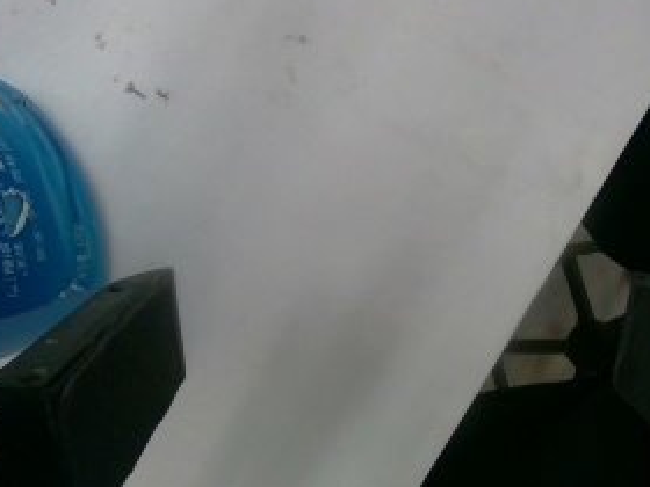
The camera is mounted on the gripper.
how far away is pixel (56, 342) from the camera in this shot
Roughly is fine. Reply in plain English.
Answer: The estimated depth of pixel (56, 342) from the camera is 7 centimeters.
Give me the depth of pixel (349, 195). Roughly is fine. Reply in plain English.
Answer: The z-distance from the camera to pixel (349, 195) is 18 centimeters.
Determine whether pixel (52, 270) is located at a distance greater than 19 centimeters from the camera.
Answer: no
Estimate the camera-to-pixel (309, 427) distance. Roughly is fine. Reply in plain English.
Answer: Seen from the camera, pixel (309, 427) lies at a depth of 19 centimeters.
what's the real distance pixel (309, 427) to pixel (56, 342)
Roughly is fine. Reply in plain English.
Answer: The distance of pixel (309, 427) from pixel (56, 342) is about 13 centimeters.
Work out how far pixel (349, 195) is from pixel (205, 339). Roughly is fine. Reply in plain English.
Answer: Pixel (349, 195) and pixel (205, 339) are 7 centimeters apart.
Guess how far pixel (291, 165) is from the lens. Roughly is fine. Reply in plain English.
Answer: The range from the camera to pixel (291, 165) is 18 centimeters.
